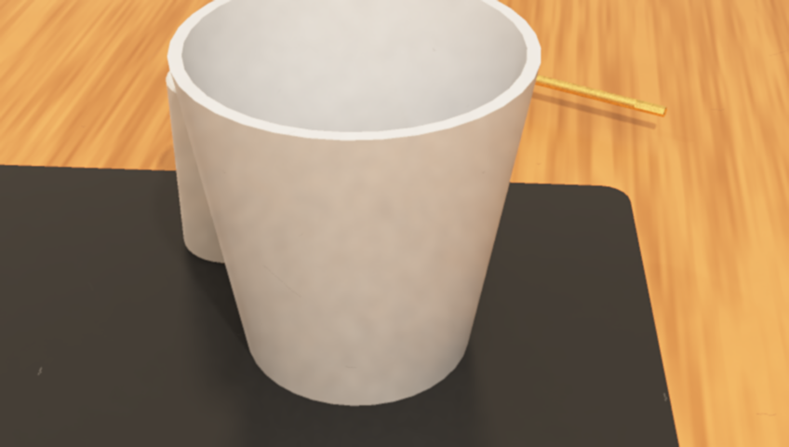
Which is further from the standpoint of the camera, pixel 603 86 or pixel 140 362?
pixel 603 86

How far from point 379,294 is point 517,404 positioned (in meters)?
0.052

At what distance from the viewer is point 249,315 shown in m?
0.287

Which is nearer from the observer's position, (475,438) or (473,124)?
(473,124)

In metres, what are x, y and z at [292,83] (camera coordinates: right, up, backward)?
(-0.026, 0.036, -0.307)

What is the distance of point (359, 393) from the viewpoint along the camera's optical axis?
288mm

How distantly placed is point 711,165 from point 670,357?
98 millimetres

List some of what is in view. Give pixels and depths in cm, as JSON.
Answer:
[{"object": "cup", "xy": [355, 211], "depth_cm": 24.7}]

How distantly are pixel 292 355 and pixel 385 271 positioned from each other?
0.039m

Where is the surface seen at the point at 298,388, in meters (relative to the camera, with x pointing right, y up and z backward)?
(-0.024, -0.040, -0.293)

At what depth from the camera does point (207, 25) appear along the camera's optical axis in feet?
0.924

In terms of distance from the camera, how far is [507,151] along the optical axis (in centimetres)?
26.0

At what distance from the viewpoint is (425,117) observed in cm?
31.1

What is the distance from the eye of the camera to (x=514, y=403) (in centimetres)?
29.2

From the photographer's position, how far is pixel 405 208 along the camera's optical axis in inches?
9.79

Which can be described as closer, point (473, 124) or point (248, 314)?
point (473, 124)

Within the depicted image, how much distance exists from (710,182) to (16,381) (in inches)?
8.45

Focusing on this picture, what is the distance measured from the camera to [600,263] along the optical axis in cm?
34.0
